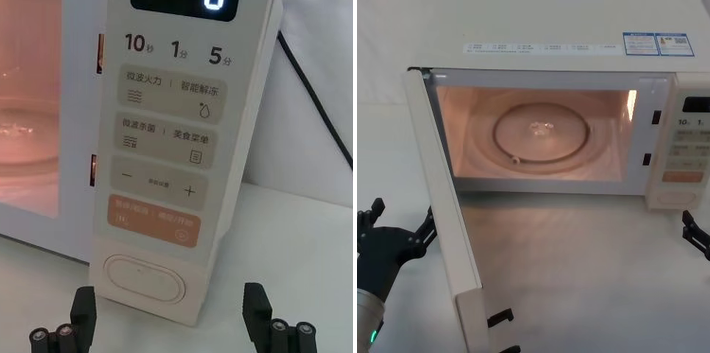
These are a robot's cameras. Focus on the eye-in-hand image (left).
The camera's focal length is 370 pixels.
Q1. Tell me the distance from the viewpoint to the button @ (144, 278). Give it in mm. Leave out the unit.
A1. 248

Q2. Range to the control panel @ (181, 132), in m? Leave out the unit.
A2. 0.201

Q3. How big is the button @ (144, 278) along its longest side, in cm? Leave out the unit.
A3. 5.7

